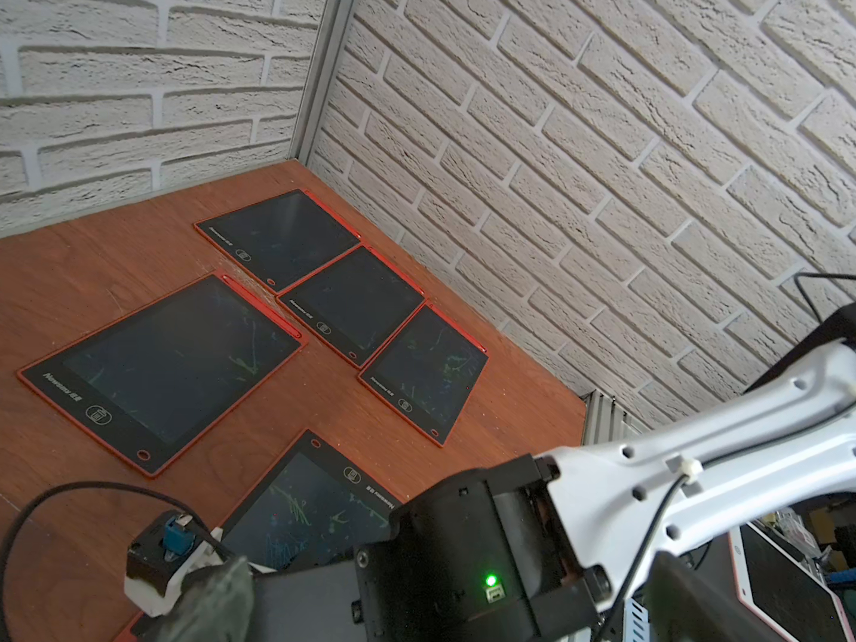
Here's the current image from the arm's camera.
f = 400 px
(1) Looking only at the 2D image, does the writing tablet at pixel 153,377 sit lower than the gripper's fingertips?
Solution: no
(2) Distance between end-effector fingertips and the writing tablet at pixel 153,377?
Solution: 42.4 cm
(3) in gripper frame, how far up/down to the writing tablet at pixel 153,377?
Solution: down: 12.4 cm
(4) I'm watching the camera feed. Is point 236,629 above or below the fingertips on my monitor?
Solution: below
